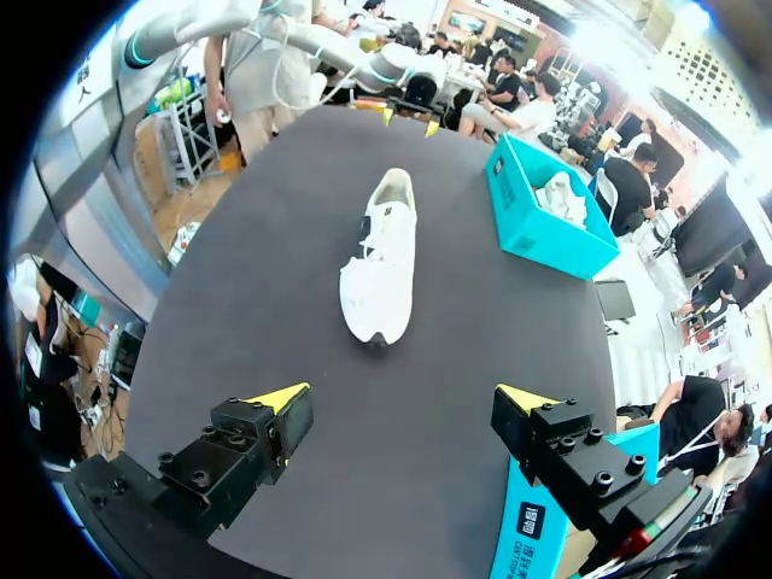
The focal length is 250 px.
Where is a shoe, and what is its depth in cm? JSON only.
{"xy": [376, 278], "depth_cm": 33.4}
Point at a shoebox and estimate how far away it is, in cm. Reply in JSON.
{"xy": [532, 234], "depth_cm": 46.8}
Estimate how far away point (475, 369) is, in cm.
38.1
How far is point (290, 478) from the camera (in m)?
0.247
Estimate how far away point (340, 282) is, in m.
0.369
